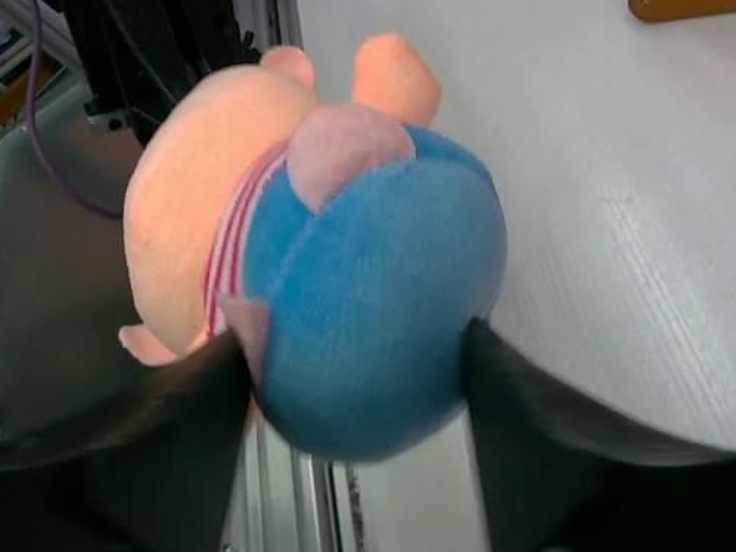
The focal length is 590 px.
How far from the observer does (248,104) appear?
164 millimetres

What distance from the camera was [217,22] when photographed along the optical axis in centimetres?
24.5

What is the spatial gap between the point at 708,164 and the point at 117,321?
0.545 metres

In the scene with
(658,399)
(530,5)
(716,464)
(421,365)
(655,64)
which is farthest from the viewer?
(530,5)

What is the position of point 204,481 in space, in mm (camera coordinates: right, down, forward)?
(-30, 37, 107)

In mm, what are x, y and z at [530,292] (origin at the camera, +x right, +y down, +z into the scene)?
(109, 11, 390)

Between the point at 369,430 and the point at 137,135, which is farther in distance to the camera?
the point at 137,135

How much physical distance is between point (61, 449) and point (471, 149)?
427 millimetres

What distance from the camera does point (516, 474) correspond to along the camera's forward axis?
0.089 m

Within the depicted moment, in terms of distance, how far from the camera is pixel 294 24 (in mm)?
666

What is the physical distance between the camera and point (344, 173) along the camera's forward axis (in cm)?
12.5

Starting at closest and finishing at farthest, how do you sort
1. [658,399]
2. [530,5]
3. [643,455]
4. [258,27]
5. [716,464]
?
[716,464] → [643,455] → [658,399] → [530,5] → [258,27]

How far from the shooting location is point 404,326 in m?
0.123

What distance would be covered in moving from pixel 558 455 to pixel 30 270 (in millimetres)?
806

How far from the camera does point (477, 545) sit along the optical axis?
0.344m

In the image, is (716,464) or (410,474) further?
(410,474)

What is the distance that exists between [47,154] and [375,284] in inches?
34.97

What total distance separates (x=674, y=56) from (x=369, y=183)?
0.380 m

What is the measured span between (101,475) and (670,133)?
1.346ft

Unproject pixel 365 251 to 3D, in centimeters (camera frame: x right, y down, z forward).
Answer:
(-0.1, -0.5, 12.1)

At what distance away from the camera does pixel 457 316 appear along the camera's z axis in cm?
13.2

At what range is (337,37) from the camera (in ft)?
2.010

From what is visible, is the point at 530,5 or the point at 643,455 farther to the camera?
the point at 530,5
